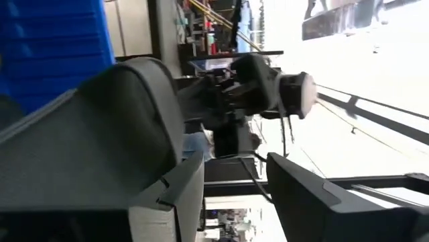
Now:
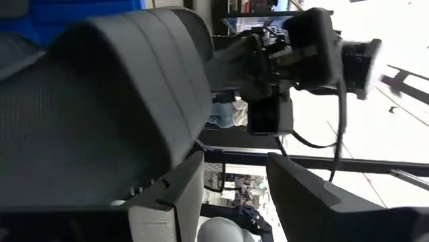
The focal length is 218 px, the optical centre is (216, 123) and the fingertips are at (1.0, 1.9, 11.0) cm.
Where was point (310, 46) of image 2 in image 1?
[252, 81]
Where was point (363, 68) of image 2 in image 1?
[297, 94]
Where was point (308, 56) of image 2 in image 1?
[252, 89]
